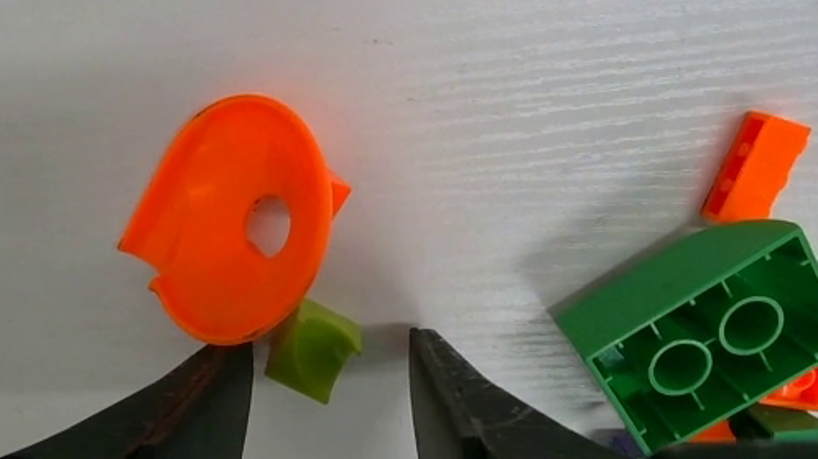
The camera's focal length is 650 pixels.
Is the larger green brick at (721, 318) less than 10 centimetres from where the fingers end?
yep
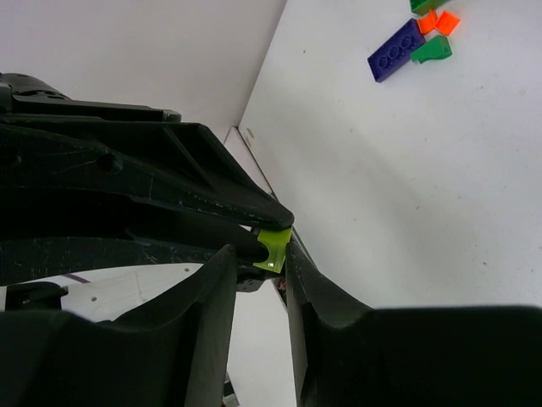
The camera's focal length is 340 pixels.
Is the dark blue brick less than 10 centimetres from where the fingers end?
nope
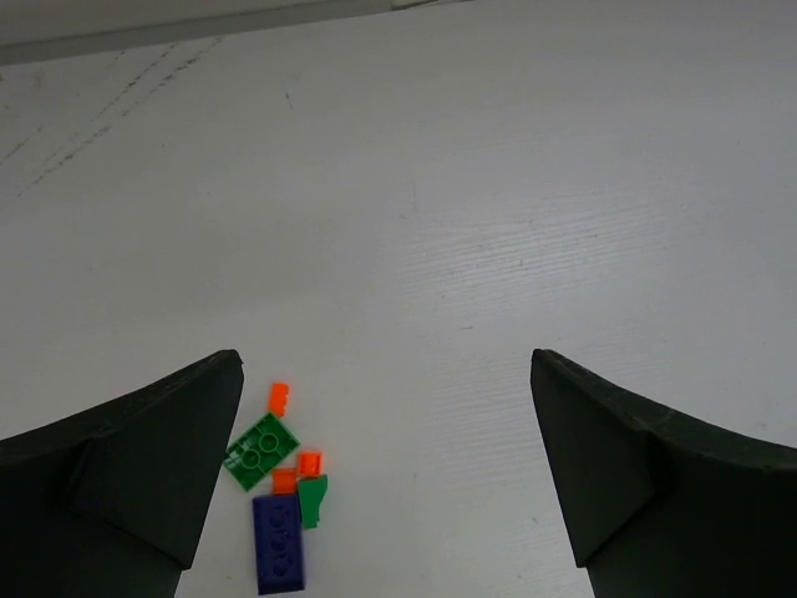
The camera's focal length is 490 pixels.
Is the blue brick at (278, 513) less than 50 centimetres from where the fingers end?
yep
